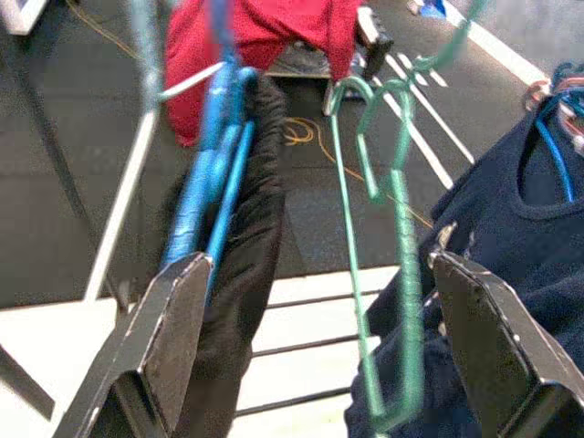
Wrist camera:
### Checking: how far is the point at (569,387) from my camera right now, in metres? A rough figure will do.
It's roughly 0.06 m from the lens.

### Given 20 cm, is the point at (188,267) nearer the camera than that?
yes

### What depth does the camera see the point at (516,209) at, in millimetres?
389 mm from the camera.

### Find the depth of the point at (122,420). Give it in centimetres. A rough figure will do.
Approximately 6 cm.

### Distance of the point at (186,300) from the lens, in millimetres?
87 mm.

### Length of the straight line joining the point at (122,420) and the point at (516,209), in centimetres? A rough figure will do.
Roughly 42 cm in a straight line.

